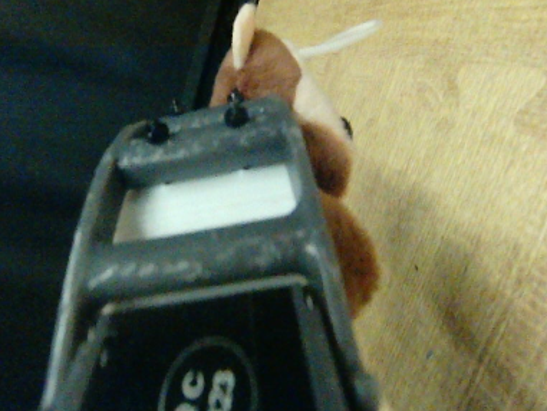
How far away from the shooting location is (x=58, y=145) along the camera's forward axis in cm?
53.0

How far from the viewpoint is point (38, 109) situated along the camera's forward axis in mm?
506

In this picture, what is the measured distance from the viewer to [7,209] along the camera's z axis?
52.5cm

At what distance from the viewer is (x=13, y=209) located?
0.528 meters

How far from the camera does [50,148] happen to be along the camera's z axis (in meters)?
0.527

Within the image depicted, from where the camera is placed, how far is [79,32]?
0.501m

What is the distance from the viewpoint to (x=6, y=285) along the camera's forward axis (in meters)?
0.551
